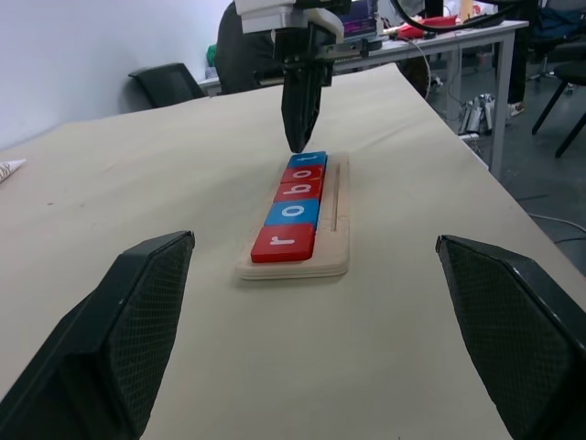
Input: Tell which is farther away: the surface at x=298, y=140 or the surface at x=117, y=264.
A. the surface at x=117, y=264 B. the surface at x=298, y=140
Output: B. the surface at x=298, y=140
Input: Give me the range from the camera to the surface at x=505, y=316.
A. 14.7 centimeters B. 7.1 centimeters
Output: B. 7.1 centimeters
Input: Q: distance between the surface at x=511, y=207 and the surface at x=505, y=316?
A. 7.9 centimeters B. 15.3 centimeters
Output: B. 15.3 centimeters
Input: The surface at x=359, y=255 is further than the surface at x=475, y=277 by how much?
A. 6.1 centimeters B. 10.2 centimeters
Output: B. 10.2 centimeters
